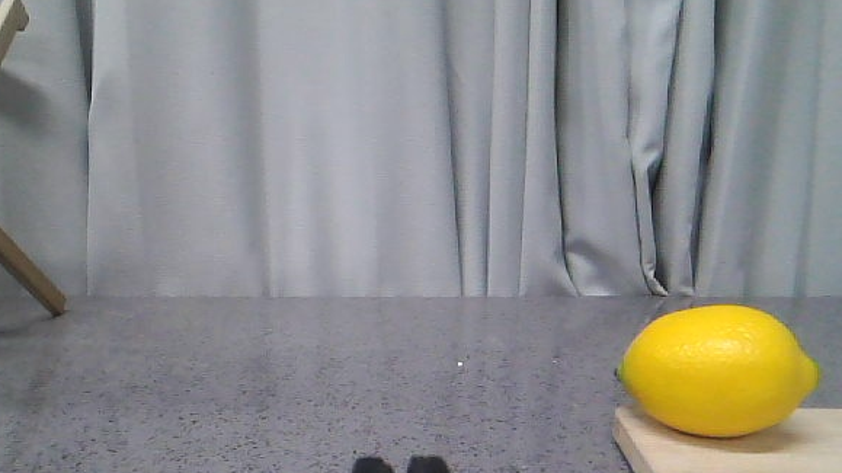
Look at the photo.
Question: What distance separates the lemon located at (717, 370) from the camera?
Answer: approximately 33.7 centimetres

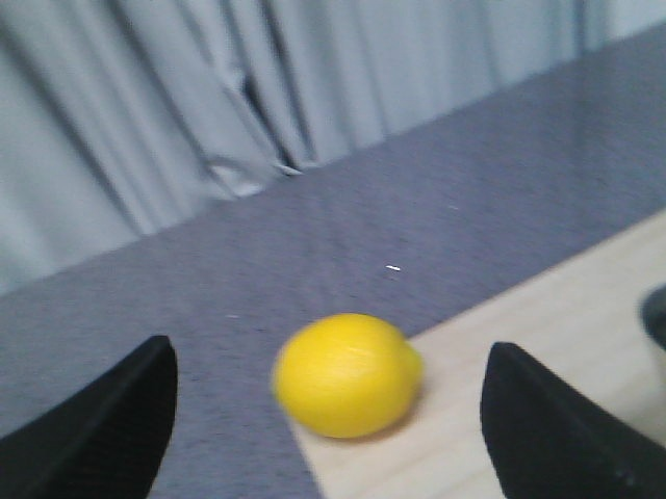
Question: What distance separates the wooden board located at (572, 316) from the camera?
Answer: approximately 35.2 centimetres

